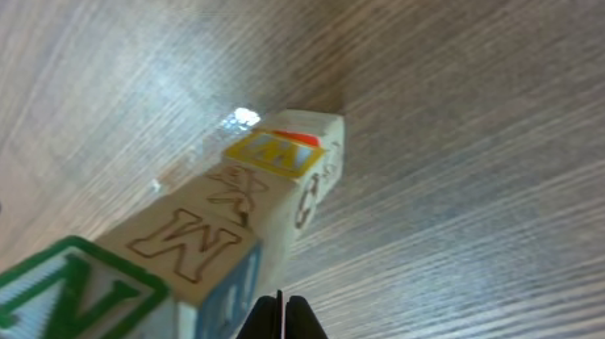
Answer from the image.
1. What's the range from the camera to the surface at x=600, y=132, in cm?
Somewhere near 15 cm.
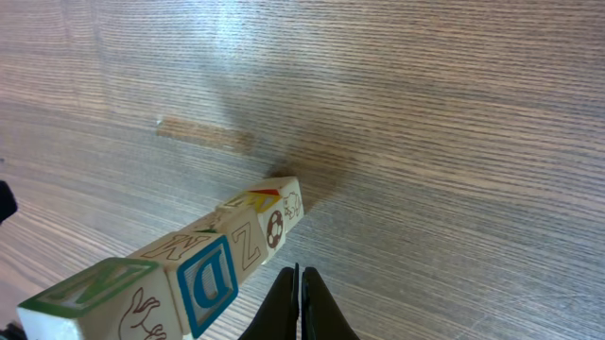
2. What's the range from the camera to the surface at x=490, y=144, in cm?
Somewhere near 16 cm.
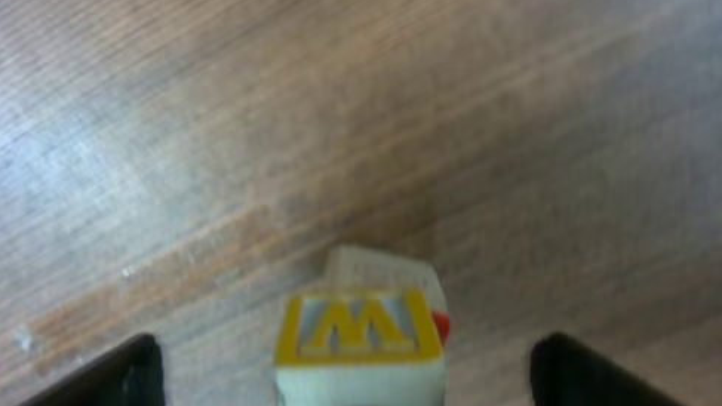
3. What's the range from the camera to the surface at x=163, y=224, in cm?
Somewhere near 14 cm.
